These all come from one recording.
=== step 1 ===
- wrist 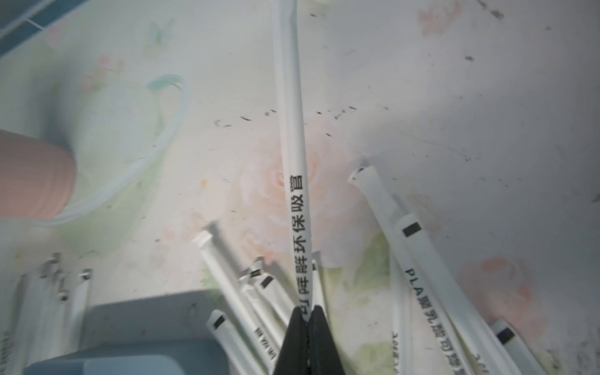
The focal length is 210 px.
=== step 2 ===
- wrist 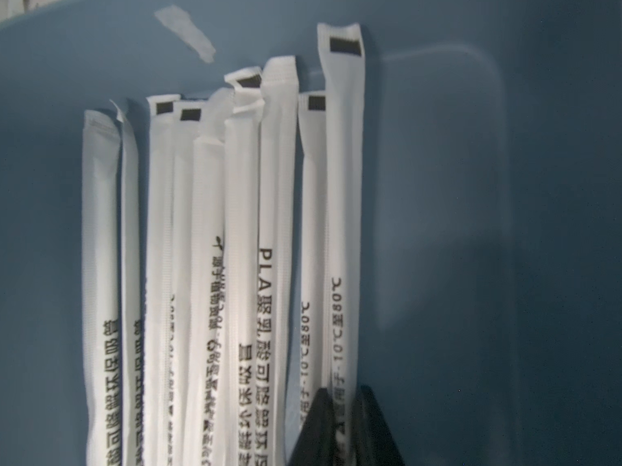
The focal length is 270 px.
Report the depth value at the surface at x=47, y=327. 0.119 m
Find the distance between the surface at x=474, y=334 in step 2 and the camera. 0.086 m
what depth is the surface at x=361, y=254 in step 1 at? 0.147 m
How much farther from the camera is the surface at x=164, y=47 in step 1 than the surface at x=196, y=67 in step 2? 0.132 m
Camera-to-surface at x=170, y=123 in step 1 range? 0.219 m
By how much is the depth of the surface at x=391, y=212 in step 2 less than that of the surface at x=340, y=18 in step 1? 0.082 m
